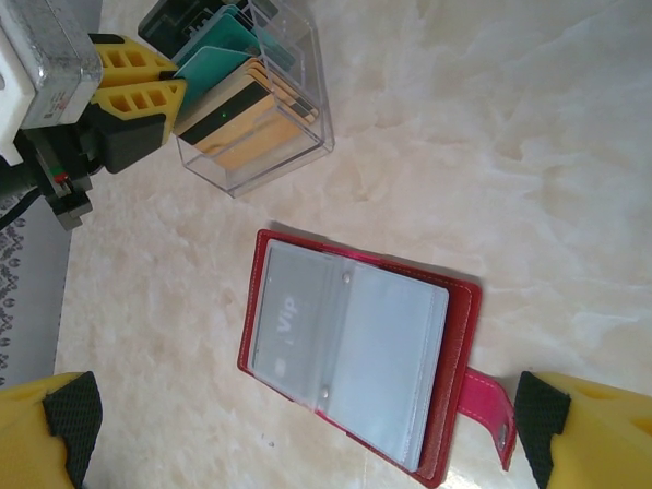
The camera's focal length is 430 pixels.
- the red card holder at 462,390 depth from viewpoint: 20.5 centimeters.
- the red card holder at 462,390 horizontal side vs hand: Right.
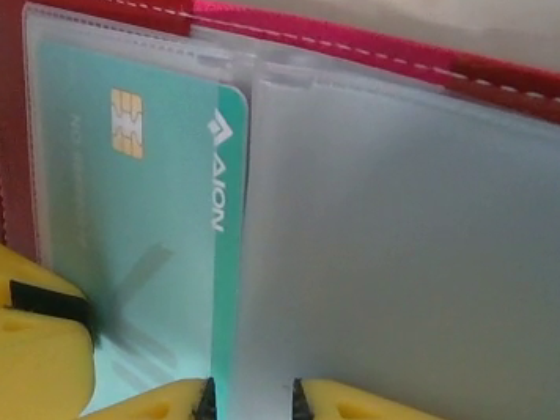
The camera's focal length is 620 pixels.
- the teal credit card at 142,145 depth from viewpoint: 11.0 centimeters.
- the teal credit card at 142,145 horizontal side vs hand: Left.
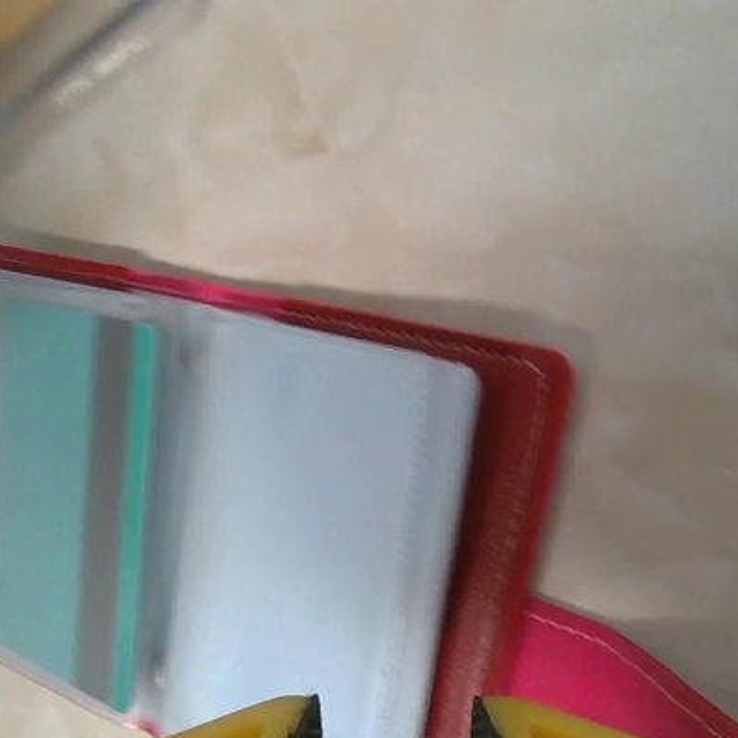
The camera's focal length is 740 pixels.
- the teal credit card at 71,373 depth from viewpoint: 16.1 centimeters.
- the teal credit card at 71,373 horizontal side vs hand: Left.
